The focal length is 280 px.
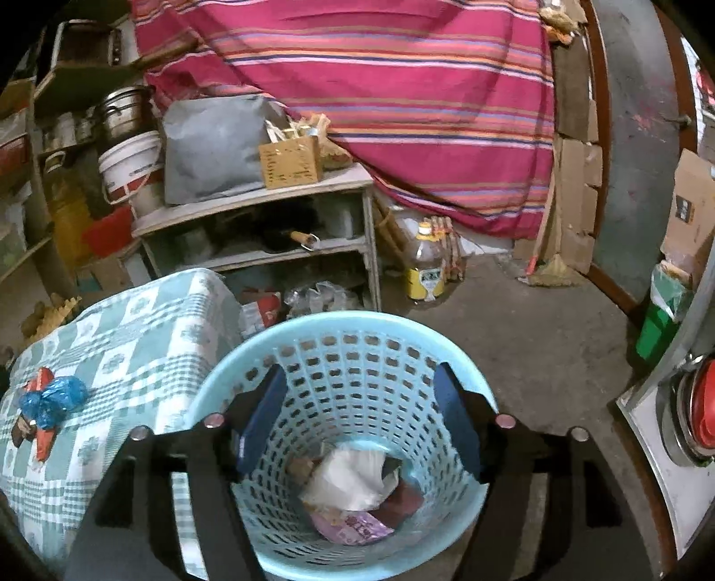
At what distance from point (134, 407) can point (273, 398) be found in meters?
0.258

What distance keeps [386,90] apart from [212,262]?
87.1 cm

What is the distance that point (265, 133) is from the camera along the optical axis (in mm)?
660

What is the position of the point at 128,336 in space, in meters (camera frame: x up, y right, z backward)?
(-0.069, -0.364, -0.319)

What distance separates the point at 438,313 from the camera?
41.44 inches

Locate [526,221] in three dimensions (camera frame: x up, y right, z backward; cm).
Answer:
(36.3, 85.4, -117.9)

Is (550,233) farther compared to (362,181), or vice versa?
(550,233)

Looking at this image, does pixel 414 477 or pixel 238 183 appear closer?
pixel 414 477

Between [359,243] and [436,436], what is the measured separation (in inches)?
24.01

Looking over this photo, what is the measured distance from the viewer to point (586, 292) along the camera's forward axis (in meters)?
1.033

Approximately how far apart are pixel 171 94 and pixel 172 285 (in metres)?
0.993

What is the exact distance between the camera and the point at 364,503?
256mm

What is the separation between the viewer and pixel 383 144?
91.9cm

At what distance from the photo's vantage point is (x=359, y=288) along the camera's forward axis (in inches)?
41.17

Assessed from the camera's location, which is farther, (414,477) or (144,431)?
(414,477)

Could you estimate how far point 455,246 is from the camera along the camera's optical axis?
1.165 meters

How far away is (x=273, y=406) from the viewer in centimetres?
9.6
